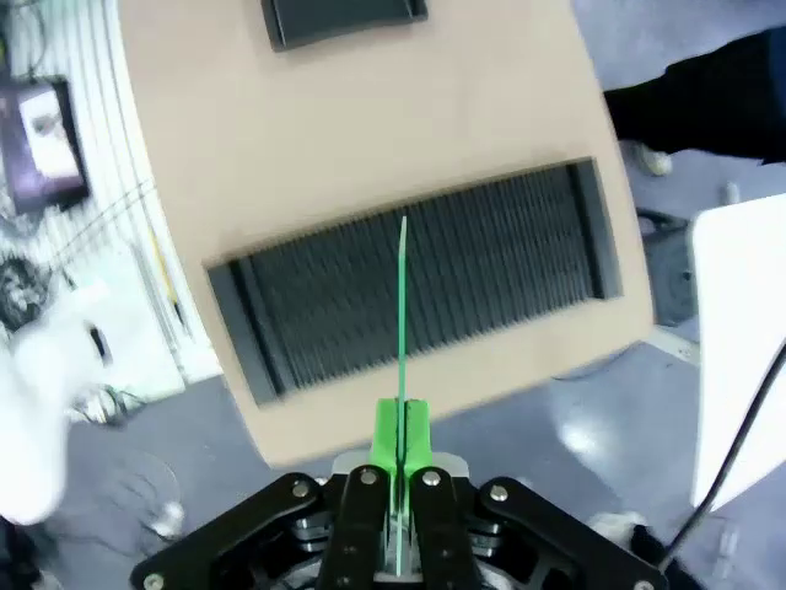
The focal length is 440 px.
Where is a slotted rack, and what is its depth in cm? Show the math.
Position in the image: (516, 272)
Endpoints: (396, 207), (439, 346)
Size in the image = √((439 - 396)² + (346 - 207)²) = 145 px
Real size ≈ 17.4 cm
Distance from the camera = focal length × real size / size in the image = 440 × 17.4 / 145 = 52.8 cm
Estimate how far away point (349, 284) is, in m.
0.507
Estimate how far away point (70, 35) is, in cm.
52.4
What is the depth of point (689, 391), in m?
1.630
